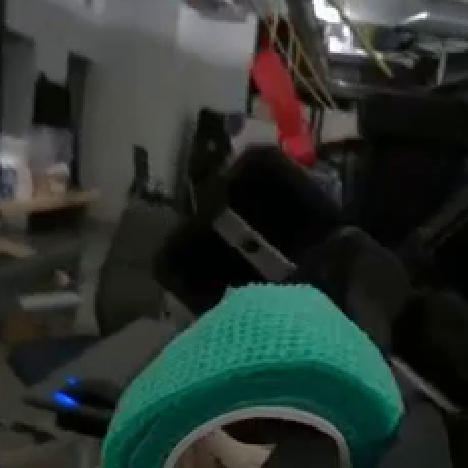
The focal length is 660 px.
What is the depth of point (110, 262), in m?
2.568
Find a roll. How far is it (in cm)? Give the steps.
Position in the image: (272, 359)
Edges: (103, 442), (397, 394)
Apparent size = sqrt((397 - 103)**2 + (442 - 394)**2) = 298 px
True size ~ 4.4 cm
Distance from the camera = focal length * true size / apparent size = 660 * 4.4 / 298 = 9.7 cm
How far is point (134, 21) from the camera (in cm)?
502.8
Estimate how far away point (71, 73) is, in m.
5.052
